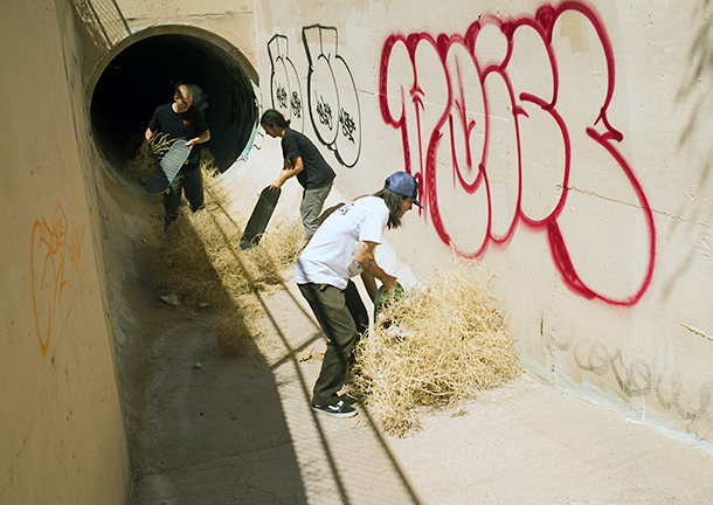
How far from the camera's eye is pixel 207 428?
4.14 metres

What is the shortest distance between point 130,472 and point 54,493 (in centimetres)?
168

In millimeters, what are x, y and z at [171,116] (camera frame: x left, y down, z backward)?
(2390, -1757, -7750)

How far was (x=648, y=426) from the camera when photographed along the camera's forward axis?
342cm

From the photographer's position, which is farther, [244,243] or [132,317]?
[244,243]

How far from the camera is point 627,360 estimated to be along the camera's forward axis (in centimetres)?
350

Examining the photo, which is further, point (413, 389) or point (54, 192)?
point (413, 389)

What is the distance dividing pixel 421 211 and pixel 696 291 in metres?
3.06

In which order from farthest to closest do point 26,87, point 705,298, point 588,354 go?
point 588,354
point 705,298
point 26,87

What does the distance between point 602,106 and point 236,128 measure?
9.59 meters

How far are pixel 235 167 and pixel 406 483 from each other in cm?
850

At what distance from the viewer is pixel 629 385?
3.51 m

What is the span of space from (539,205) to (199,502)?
2.81 metres

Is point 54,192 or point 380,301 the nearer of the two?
point 54,192

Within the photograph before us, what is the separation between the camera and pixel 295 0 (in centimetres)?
866

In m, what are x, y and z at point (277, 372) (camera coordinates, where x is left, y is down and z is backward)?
(0.64, 0.98, -4.91)

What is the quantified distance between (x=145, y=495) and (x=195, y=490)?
277 mm

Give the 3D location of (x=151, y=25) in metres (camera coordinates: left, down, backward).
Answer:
(3.37, -3.74, -9.88)

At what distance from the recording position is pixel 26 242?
202 centimetres

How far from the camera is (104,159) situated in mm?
9977

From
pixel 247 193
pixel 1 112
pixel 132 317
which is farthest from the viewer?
pixel 247 193

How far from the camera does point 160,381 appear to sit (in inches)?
189

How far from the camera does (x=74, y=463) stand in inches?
90.5
